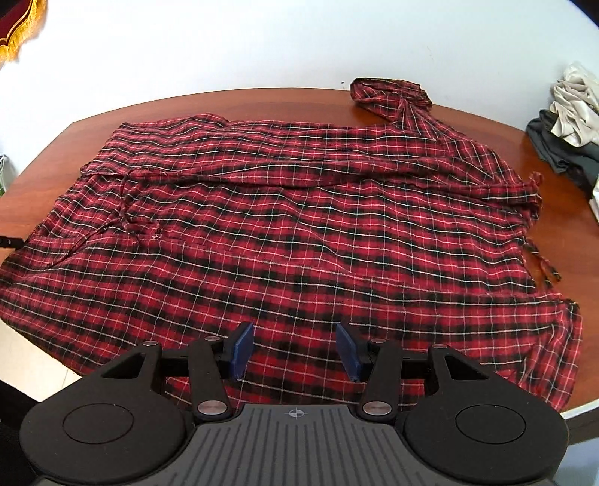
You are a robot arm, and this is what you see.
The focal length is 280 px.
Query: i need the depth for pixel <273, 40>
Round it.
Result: 0.49 m
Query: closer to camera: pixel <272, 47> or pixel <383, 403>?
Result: pixel <383, 403>
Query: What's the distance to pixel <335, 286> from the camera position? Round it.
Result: 0.25 m
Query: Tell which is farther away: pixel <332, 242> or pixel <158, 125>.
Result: pixel <158, 125>
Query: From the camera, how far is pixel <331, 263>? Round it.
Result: 0.27 m
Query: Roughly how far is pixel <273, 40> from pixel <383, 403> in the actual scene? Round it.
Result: 0.69 m
